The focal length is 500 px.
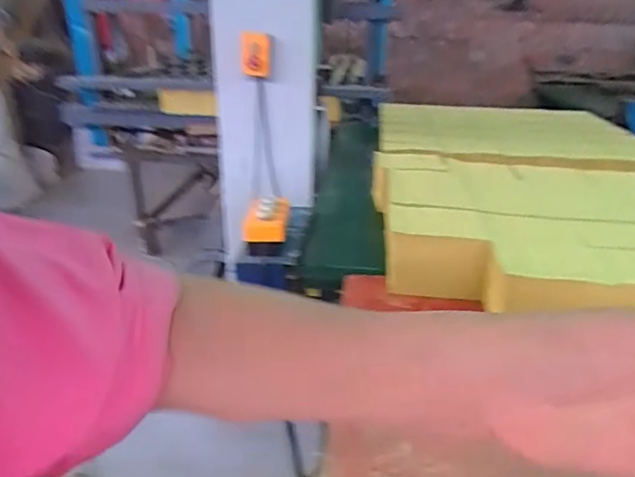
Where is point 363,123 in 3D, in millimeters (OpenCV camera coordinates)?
(195, -490, 2118)

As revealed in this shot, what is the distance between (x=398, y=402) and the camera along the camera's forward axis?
0.249 meters

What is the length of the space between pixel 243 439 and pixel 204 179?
173.5 cm

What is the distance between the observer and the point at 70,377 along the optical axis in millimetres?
233

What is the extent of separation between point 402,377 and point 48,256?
195 millimetres

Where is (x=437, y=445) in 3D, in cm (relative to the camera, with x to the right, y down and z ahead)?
(13.6, 23.4, 56.3)

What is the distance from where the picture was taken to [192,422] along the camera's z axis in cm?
149.9

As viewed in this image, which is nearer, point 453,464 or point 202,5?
point 453,464

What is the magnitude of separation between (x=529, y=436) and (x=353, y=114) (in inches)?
86.36

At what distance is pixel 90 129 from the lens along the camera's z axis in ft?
6.803

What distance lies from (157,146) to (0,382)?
7.658ft

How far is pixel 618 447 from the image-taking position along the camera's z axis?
244 millimetres

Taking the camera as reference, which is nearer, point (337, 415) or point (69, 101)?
point (337, 415)

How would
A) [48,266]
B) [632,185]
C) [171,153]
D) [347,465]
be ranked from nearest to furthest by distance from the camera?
[48,266] → [347,465] → [632,185] → [171,153]

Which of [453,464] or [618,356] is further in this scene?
[453,464]

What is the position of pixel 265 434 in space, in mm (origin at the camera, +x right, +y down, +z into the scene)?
(-157, 585, 1487)

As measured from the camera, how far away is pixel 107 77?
2040 millimetres

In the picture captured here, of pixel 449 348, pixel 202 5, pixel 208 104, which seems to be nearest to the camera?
pixel 449 348

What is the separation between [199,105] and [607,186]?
56.21 inches

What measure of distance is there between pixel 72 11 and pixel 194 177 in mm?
1018

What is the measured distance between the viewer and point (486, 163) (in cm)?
124.1

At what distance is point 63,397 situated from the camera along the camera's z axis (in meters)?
0.229

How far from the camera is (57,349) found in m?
0.231
